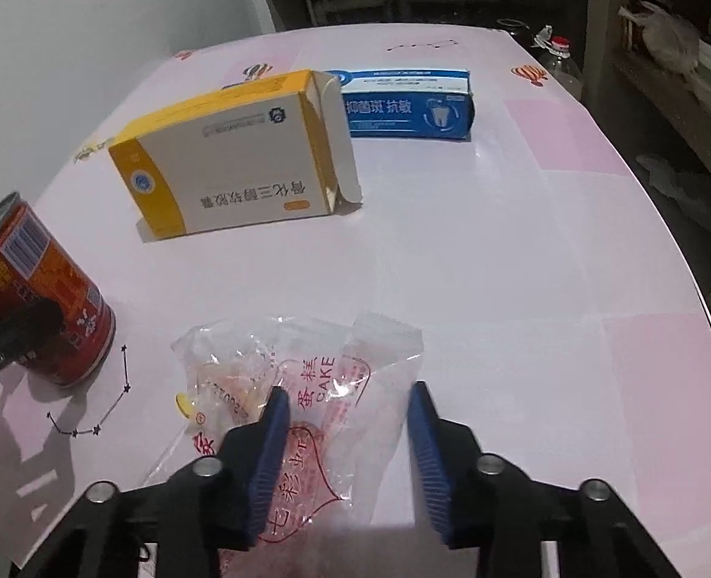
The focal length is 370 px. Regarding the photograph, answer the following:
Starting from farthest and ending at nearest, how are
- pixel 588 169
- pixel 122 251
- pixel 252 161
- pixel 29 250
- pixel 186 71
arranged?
pixel 186 71 > pixel 122 251 > pixel 588 169 > pixel 252 161 > pixel 29 250

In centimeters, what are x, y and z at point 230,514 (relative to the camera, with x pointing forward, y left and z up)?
(6.4, 2.6, -4.6)

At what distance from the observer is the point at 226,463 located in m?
0.079

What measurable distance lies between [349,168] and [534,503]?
0.163m

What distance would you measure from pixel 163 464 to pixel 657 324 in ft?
0.740

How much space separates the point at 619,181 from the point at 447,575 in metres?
0.230

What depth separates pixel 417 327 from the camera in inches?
5.85

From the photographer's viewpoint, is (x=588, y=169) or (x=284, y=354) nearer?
(x=284, y=354)

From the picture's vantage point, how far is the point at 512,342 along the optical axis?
13.7cm

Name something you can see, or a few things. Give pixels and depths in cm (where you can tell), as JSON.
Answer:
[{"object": "clear plastic cake wrapper", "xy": [326, 366]}, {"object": "blue box", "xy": [405, 109], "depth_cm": 21.8}, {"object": "can", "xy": [48, 282], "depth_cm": 12.6}, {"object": "yellow-and-white carton", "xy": [229, 173], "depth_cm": 17.6}]

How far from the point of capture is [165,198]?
186mm

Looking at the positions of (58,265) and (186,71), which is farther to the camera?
(186,71)

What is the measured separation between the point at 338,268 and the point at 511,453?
110 millimetres

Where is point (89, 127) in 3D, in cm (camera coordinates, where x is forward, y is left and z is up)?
(42.3, 40.3, 25.4)

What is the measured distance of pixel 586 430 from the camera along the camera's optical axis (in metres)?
0.111

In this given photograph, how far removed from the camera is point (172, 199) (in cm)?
18.8

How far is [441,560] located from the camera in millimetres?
95

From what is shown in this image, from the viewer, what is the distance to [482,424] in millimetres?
121
